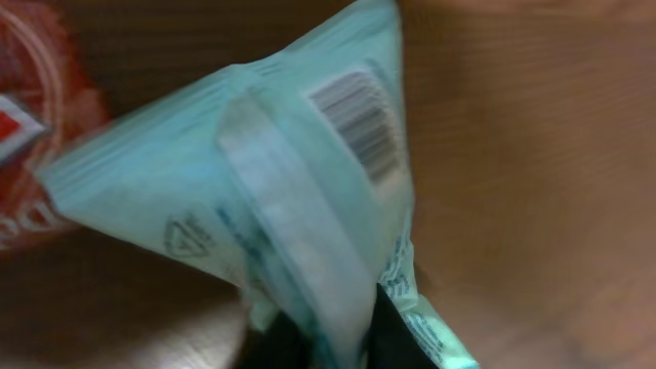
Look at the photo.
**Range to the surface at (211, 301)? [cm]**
Around 9.8 cm.

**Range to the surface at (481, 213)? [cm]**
Around 15.4 cm.

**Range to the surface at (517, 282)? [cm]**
Around 17.0 cm.

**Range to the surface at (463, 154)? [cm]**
Around 14.6 cm.

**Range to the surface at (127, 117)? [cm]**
Around 8.3 cm.

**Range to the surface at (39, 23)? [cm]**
Around 7.4 cm.

